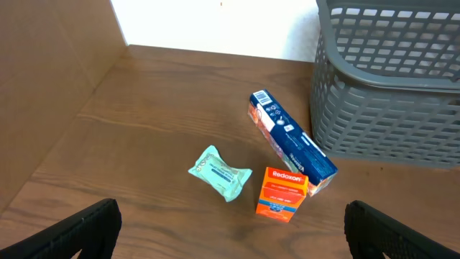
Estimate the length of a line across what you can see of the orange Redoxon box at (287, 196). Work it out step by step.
True span: about 6.6 cm
Opposite edges: (261, 190), (303, 200)
Span in pixels = sqrt((303 - 261)^2 + (200 - 190)^2) = 43 px
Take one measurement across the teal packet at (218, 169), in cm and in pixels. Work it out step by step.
True span: about 11.8 cm
Opposite edges: (200, 155), (241, 188)
Span in pixels = sqrt((241 - 200)^2 + (188 - 155)^2) = 53 px
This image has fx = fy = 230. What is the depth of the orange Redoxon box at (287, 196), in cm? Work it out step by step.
Depth = focal length * true span / span in pixels = 230 * 6.6 / 43 = 35.3 cm
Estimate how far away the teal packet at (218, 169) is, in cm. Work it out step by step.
Depth = focal length * true span / span in pixels = 230 * 11.8 / 53 = 51.2 cm
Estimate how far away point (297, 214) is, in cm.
47.9
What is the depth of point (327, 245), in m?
0.443
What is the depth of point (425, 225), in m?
0.462
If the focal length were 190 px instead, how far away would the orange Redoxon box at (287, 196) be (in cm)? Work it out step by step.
Depth = focal length * true span / span in pixels = 190 * 6.6 / 43 = 29.2 cm
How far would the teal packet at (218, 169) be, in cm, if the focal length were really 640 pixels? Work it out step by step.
Depth = focal length * true span / span in pixels = 640 * 11.8 / 53 = 142.5 cm
